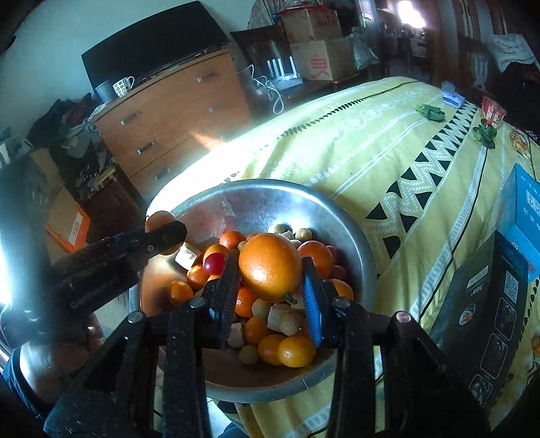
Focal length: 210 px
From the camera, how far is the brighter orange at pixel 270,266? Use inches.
3.8 inches
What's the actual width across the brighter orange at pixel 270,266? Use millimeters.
32 millimeters
